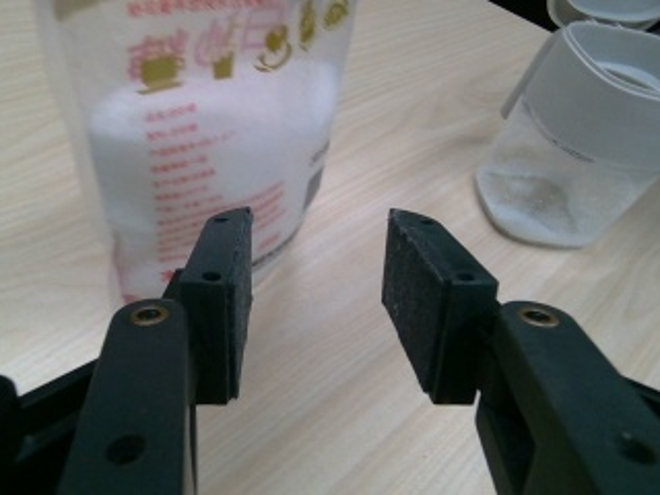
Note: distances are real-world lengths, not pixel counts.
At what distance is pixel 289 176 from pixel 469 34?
1.345 feet

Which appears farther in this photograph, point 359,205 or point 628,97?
point 359,205

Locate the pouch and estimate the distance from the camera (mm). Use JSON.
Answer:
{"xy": [205, 124], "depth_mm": 127}

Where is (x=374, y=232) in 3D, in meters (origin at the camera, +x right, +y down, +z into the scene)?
(0.025, -0.009, 0.264)

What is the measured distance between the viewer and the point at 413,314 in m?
0.097

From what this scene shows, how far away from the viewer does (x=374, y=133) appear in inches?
13.03

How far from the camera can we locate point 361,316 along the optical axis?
0.223m

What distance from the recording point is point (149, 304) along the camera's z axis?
0.246 ft

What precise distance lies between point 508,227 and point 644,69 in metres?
0.112

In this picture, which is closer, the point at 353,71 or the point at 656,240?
the point at 656,240

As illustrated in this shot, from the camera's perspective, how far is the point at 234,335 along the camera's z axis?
0.268 feet

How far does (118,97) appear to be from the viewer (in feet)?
0.355

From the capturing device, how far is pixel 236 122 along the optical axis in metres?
0.135

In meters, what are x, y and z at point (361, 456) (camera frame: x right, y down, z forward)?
(0.012, 0.084, 0.180)

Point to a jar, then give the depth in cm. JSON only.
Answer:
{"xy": [590, 155], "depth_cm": 23.5}

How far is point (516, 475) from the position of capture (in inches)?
2.72

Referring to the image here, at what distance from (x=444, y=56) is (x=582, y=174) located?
24.8cm

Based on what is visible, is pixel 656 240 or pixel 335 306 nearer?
pixel 335 306

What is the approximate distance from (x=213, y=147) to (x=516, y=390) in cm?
10.5
